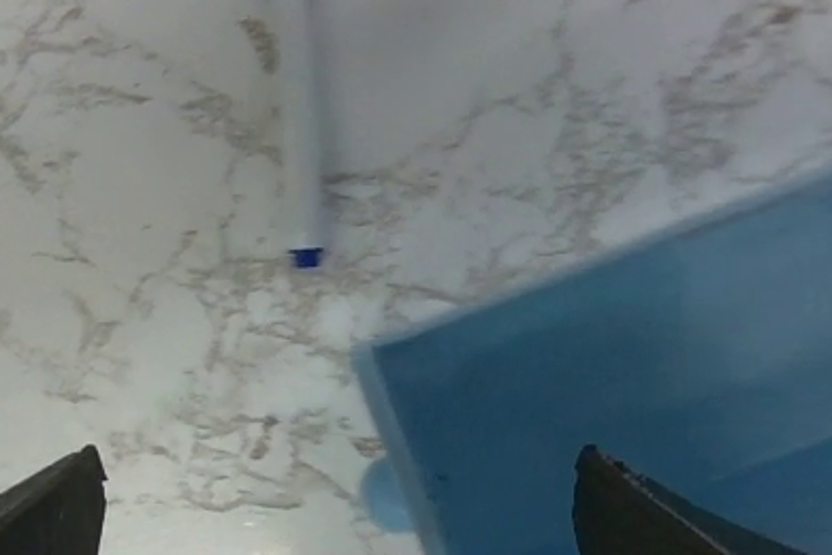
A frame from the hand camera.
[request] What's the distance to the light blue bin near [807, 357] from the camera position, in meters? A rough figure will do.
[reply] Its depth is about 0.23m.
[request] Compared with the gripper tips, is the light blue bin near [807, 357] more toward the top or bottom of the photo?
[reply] The light blue bin near [807, 357] is closer to the top edge than the gripper tips.
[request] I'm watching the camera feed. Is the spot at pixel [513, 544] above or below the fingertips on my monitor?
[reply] The spot at pixel [513, 544] appears below the fingertips in the picture.
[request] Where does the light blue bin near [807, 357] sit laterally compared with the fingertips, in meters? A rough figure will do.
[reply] 0.13m to the right to line up with the light blue bin near [807, 357].
